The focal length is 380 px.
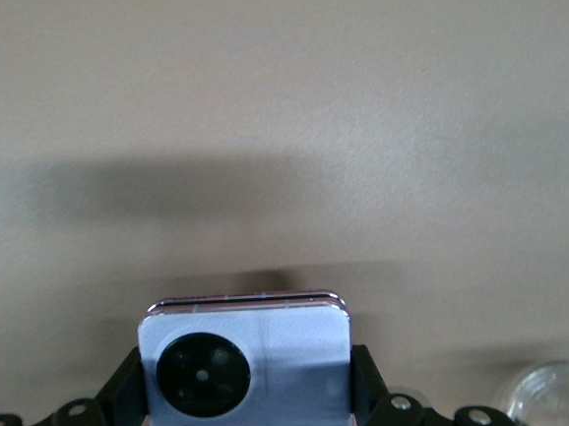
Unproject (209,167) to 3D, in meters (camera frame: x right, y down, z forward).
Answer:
(-0.035, -0.021, 0.176)

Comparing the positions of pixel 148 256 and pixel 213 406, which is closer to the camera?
pixel 213 406

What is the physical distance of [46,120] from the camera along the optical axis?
0.171m

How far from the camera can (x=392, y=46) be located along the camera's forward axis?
0.573 feet

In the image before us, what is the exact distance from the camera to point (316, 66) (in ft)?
0.571

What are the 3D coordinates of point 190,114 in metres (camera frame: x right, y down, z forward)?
(-0.043, -0.045, 0.174)

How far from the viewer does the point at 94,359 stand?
0.182 meters

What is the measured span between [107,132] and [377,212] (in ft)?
0.428

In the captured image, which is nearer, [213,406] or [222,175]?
[213,406]

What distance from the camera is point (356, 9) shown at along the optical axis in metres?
0.173

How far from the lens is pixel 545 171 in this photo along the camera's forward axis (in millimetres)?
182

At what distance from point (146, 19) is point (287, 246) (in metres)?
0.121

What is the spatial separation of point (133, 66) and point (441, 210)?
15.7 centimetres

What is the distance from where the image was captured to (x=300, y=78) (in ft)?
0.572

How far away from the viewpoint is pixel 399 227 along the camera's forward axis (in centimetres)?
18.2

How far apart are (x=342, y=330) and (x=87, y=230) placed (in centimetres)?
12.6

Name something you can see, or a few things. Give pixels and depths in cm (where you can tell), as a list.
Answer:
- clear round lid (549,403)
- phone (245,370): 12.7 cm
